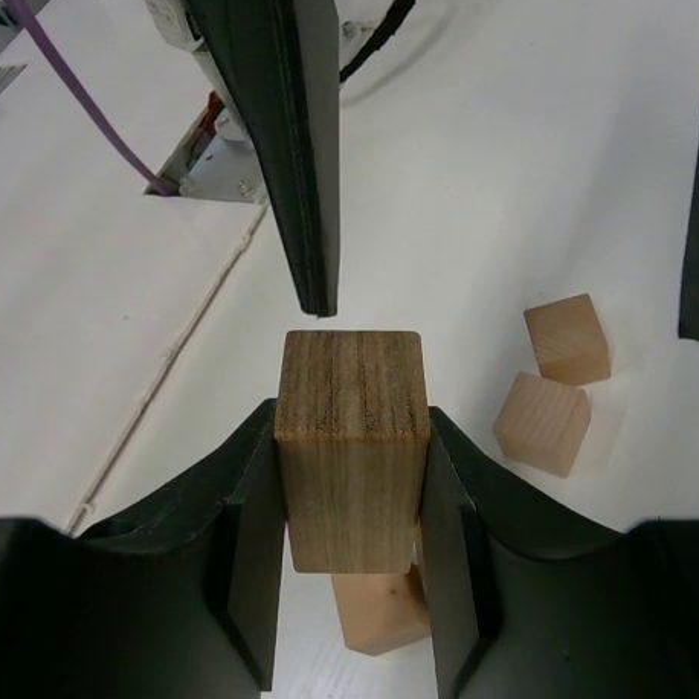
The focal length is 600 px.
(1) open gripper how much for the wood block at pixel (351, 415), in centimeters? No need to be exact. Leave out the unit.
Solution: 3
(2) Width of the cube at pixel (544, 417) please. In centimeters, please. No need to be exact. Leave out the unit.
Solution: 4
